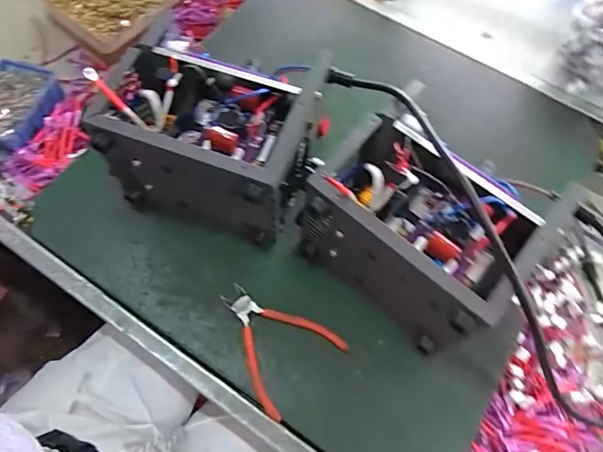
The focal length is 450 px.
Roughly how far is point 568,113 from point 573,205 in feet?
0.993

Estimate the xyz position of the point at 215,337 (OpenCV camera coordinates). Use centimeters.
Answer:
(-9.8, 12.7, 51.1)

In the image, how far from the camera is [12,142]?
2.244 ft

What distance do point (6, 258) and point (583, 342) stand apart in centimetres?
115.4

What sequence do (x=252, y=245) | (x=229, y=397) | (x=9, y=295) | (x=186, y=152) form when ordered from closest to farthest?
(x=186, y=152), (x=229, y=397), (x=252, y=245), (x=9, y=295)

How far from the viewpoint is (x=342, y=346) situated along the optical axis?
0.511m

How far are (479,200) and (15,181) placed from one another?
621 mm

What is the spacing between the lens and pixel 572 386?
1.842 feet

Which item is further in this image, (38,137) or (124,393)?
(38,137)

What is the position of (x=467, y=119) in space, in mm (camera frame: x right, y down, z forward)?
(256, -165, 693)

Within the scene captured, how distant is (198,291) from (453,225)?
29.7cm

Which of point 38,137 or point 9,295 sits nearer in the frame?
point 38,137

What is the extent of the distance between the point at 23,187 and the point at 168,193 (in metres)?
0.269

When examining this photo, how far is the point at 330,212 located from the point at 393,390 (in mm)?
212

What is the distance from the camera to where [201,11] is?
0.816m

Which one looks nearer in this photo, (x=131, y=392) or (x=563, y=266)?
(x=131, y=392)

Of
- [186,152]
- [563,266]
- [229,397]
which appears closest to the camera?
[186,152]

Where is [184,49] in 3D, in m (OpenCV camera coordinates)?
(-0.135, -0.204, 0.519)

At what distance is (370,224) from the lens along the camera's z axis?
0.411 metres

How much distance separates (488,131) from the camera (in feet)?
2.281

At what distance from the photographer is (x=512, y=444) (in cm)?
52.4

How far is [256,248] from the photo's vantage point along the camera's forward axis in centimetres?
55.3

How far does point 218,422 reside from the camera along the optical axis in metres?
0.593
